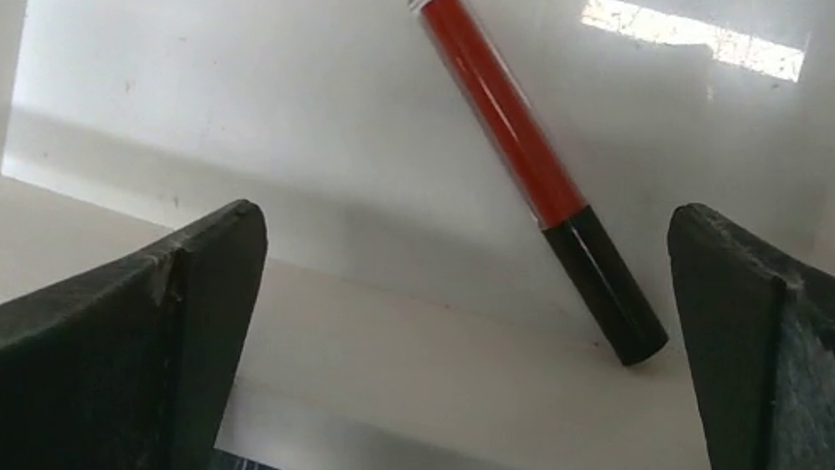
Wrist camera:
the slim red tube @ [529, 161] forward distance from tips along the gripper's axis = 2.5 centimeters
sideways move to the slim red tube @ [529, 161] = 1.4 centimeters right
